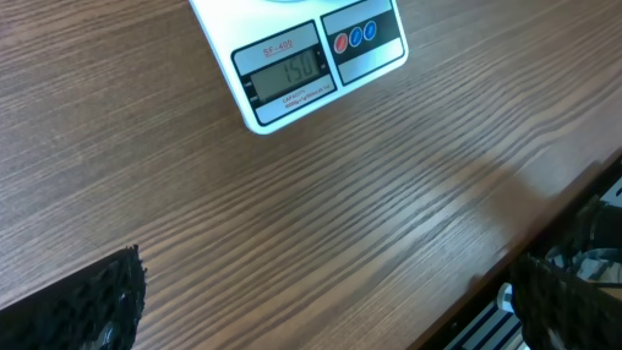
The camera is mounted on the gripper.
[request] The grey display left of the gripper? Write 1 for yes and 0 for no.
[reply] 1
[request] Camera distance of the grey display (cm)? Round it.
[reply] 28
